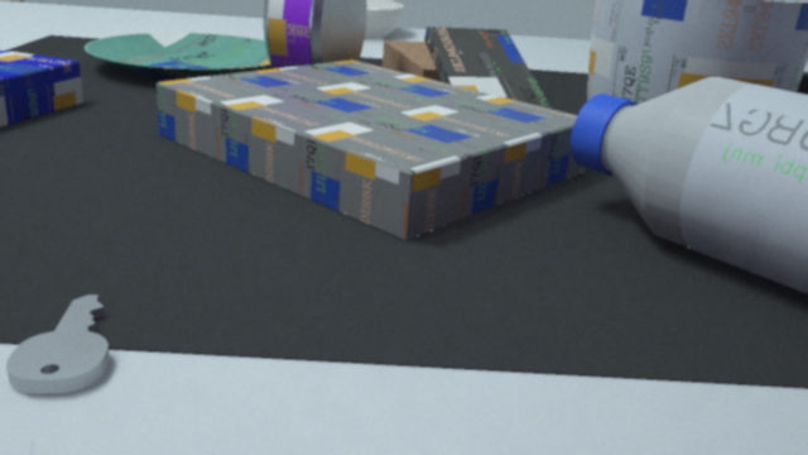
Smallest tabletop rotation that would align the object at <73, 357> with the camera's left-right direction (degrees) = 83
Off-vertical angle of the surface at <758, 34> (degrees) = 1
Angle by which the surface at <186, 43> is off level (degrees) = 26
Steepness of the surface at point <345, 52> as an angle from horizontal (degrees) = 90
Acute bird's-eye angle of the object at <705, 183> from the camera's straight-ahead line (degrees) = 43
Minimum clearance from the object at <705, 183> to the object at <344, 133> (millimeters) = 17
